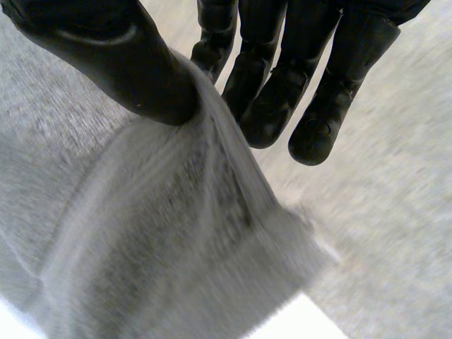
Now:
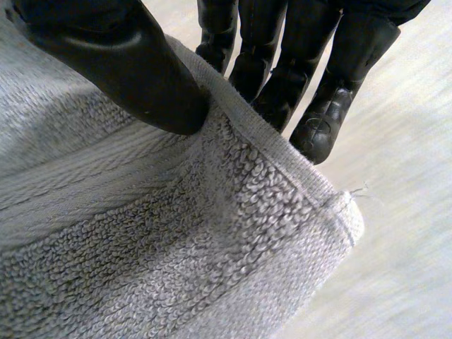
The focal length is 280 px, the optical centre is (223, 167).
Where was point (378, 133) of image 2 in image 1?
[422, 78]
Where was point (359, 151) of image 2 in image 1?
[407, 100]
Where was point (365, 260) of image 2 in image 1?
[438, 194]
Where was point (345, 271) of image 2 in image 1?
[421, 208]
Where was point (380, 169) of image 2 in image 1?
[431, 110]
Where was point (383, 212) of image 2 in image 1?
[445, 148]
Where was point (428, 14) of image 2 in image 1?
out of view
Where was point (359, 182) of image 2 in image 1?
[414, 127]
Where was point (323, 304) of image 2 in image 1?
[407, 241]
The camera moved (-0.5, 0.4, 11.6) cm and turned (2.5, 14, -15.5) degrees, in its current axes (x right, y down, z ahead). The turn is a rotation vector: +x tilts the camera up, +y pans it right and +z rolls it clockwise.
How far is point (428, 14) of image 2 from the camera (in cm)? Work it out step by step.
In image 1: out of view, so can't triangulate
Depth ≈ 46.2 cm
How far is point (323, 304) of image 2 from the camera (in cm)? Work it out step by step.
In image 1: (407, 241)
Lens distortion: small
Without the rotation = (407, 241) rotated by (-2.5, -14, 15.5) degrees = (299, 279)
Shift in y = 279 − 304 = -25 px
Pixels from centre = 279 − 167 = 112 px
Depth = (focal length × move down − pixels from centre × move ahead) ÷ shift = (280 × 0.4 − 112 × 11.6) ÷ (-25) = (112 − 1299.2) ÷ (-25) = -1187.2 ÷ (-25) = 47.5 cm
